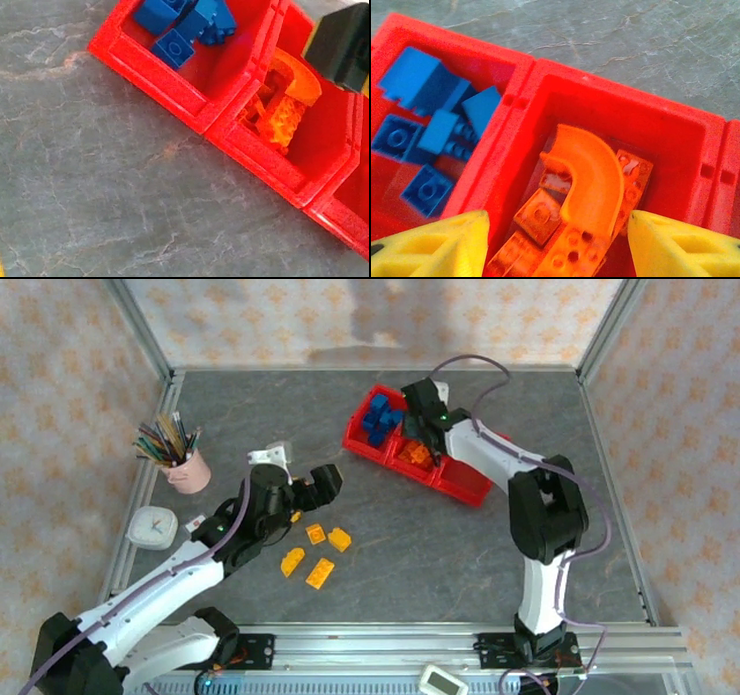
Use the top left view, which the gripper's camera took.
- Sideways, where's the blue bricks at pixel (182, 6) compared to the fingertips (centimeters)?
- 1.2 centimeters left
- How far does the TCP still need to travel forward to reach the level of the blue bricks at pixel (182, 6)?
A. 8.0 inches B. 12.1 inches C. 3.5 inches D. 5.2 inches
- B.
